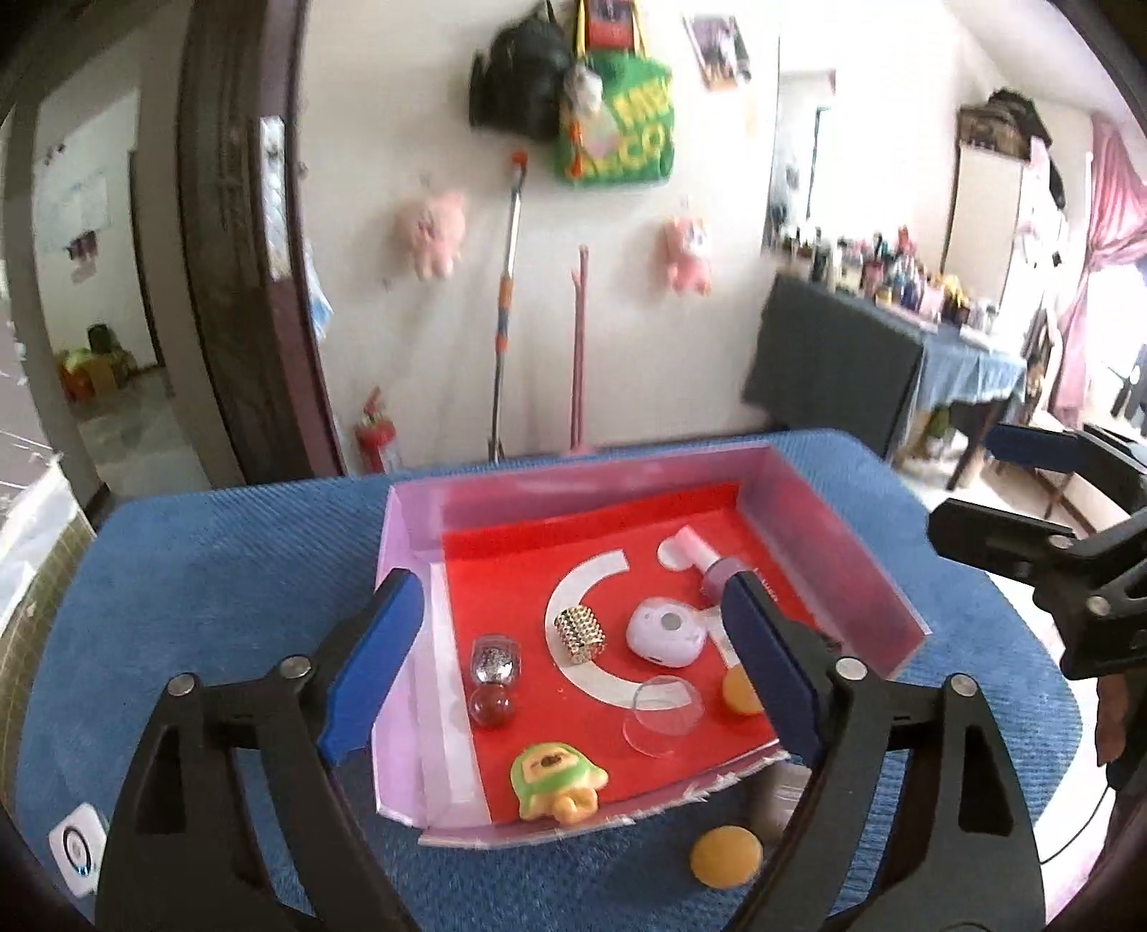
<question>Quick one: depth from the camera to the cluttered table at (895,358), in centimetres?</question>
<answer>94.5 cm.</answer>
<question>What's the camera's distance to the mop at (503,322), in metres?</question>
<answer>1.103 m.</answer>
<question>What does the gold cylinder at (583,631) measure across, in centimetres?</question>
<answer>2.7 cm.</answer>
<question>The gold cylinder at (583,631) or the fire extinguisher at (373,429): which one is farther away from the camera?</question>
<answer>The fire extinguisher.</answer>
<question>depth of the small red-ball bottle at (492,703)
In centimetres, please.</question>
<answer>21.7 cm.</answer>
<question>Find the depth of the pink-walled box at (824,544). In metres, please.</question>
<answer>0.296 m.</answer>
